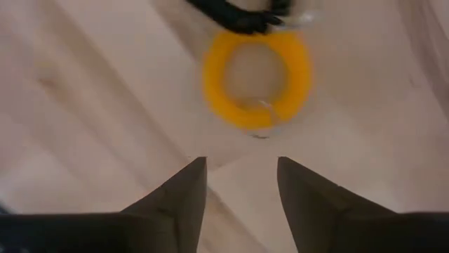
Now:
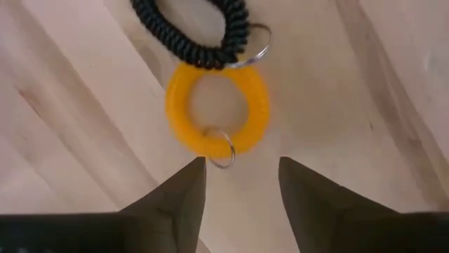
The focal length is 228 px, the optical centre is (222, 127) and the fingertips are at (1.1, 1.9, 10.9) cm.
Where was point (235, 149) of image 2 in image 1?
[276, 116]
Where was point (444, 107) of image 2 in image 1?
out of view
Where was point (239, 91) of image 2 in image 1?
[279, 58]
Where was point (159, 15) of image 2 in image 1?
out of view
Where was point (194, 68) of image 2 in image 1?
[236, 34]
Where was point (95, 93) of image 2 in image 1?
[121, 73]
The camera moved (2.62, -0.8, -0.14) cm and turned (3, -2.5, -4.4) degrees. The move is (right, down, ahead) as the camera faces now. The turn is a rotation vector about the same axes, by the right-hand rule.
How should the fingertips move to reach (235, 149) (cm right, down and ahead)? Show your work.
Match in image 1: (276, 116)
Lens distortion: small
Corrected for the turn = (276, 116) rotated by (-3, 2.5, 4.4) degrees = (287, 132)
Parallax in x = 287 − 235 = 52 px
Pixels from centre = 287 − 222 = 65 px
Depth = (focal length × move right − pixels from centre × move ahead) ÷ parallax = (228 × 2.62 − 65 × (-0.14)) ÷ 52 = (597.36 − (-9.1)) ÷ 52 = 606.46 ÷ 52 = 11.7 cm
Right of the camera = (x − centre x) × depth ÷ focal length = (235 − 222) × 11.7 ÷ 228 = 0.7 cm
Down from the camera = (y − centre y) × depth ÷ focal length = (149 − 127) × 11.7 ÷ 228 = 1.1 cm
From the fingertips = (right, down, depth) − fingertips = (0.7, 1.1, 11.7) − (1.1, 1.9, 10.9) = (-0.4, -0.8, 0.8) cm
Between the fingers? maybe
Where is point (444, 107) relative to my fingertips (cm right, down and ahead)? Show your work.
Match in image 1: out of view, so can't triangulate
Estimated depth ≈ 9.4 cm
Right of the camera ≈ 9.3 cm
Down from the camera ≈ -0.9 cm
From the fingertips = (right, down, depth) − fingertips = (9.3, -0.9, 9.4) − (1.1, 1.9, 10.9) = (8.2, -2.8, -1.5) cm
Between the fingers? no
